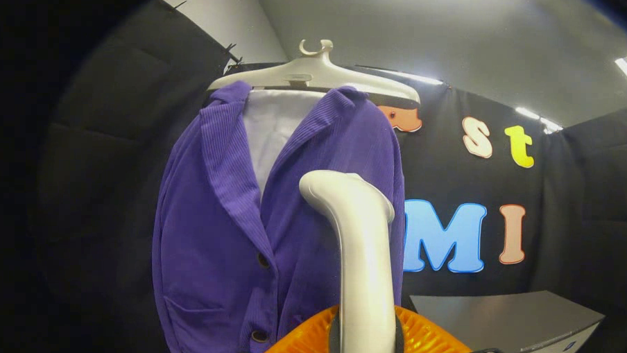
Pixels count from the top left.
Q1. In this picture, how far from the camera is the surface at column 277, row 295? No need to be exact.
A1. 219 mm

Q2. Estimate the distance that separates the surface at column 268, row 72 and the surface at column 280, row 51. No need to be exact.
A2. 2818 mm

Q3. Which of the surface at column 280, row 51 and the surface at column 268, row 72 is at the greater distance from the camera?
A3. the surface at column 280, row 51

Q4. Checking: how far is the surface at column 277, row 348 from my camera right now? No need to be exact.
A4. 71 mm

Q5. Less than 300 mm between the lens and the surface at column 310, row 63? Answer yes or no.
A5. no

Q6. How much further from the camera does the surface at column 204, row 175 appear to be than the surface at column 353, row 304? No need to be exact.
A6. 181 mm

